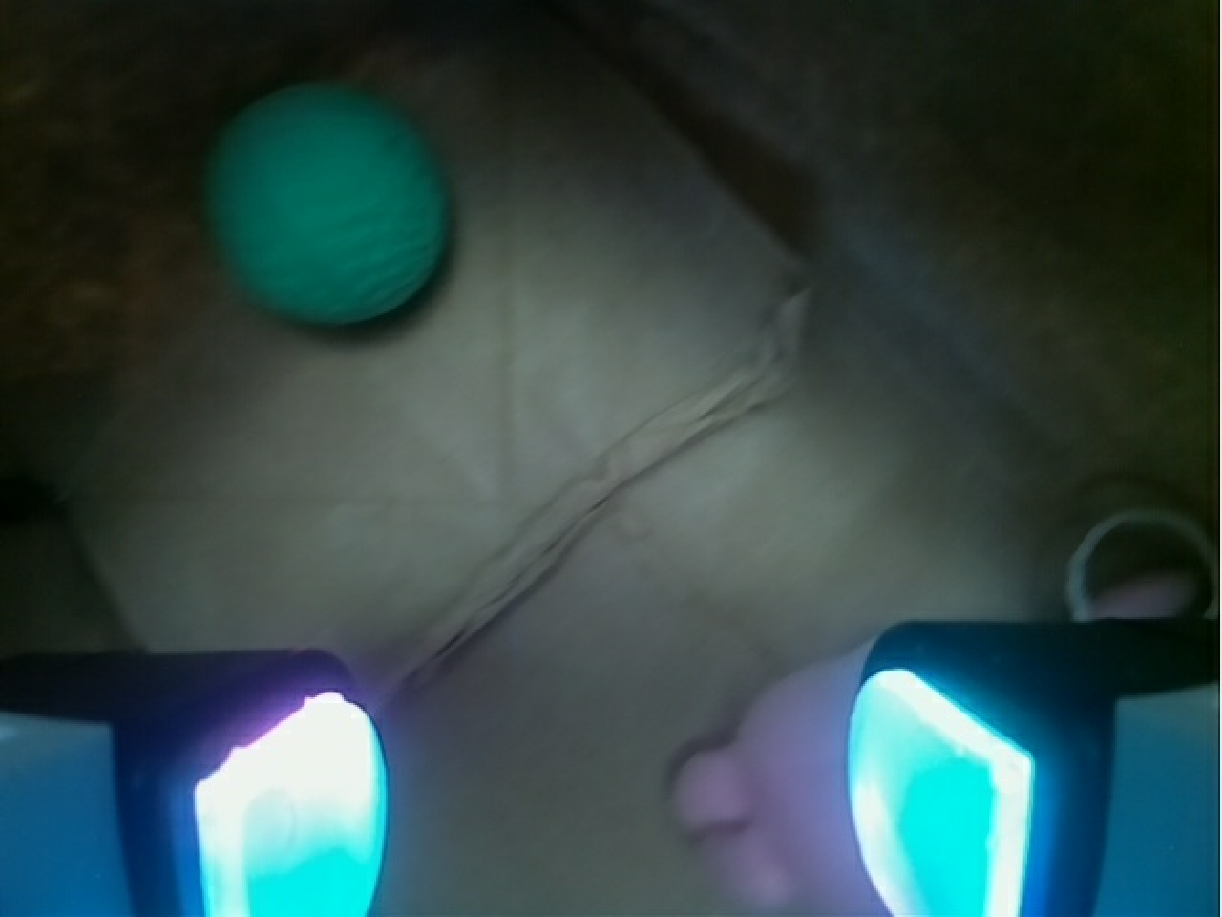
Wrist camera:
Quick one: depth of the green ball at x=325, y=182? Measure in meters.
0.102 meters
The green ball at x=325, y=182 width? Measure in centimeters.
4.1 centimeters
